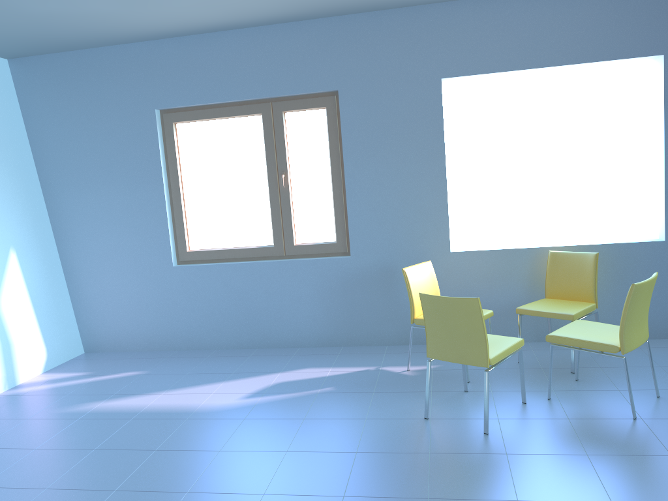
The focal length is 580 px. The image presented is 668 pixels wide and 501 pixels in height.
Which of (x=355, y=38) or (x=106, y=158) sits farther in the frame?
(x=106, y=158)

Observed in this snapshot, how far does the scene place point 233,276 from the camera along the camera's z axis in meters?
4.66

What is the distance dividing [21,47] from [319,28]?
2284 mm

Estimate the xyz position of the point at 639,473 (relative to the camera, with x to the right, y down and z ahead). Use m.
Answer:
(1.29, 0.94, 2.44)

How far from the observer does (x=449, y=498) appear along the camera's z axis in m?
2.36

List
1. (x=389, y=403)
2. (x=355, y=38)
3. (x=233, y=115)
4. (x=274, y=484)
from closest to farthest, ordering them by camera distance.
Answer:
(x=274, y=484)
(x=389, y=403)
(x=355, y=38)
(x=233, y=115)

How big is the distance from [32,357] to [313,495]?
9.71ft

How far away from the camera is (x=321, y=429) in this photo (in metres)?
3.11

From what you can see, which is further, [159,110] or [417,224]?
[159,110]

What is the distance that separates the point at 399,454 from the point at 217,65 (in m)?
3.17

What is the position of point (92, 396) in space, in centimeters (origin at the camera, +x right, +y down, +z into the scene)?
(-162, 98, 389)

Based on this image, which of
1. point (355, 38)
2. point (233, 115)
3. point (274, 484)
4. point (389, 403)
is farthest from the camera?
point (233, 115)

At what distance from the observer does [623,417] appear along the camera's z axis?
297 centimetres

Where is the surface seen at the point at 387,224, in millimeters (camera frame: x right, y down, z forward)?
(403, -200, 4387)

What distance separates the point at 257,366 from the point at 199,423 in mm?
961

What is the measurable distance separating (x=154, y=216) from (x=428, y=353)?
2.67 m

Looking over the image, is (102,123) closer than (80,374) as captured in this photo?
No

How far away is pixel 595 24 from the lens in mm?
3948

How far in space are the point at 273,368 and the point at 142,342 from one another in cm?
137

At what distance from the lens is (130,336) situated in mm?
4903

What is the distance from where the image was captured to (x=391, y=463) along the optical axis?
2.69m

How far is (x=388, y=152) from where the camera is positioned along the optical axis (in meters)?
4.31

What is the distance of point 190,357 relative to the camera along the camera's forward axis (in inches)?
182
